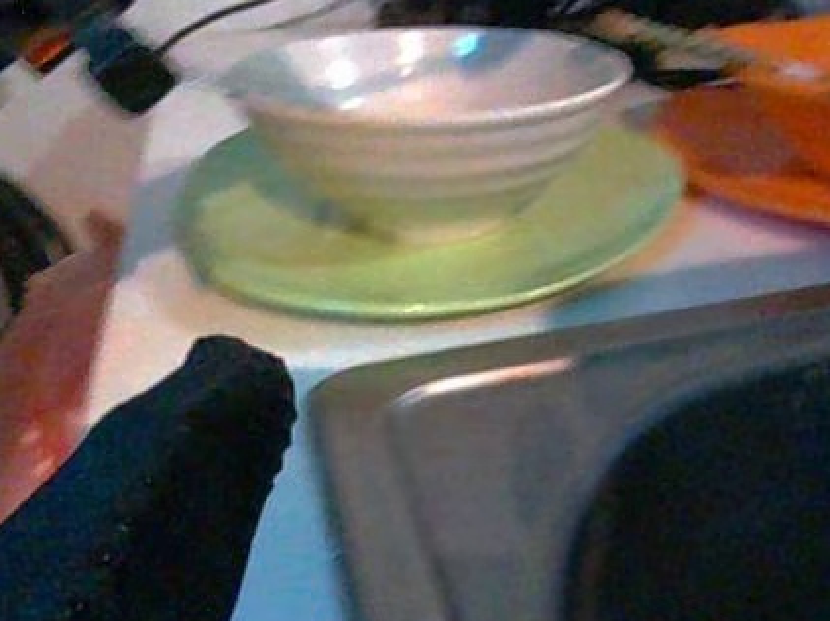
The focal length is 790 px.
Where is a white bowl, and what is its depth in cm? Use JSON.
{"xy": [427, 130], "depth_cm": 25.5}
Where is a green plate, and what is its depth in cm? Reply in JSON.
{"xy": [266, 244], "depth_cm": 31.3}
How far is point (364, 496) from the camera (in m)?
0.200
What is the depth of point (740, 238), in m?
0.338
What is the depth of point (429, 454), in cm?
21.4
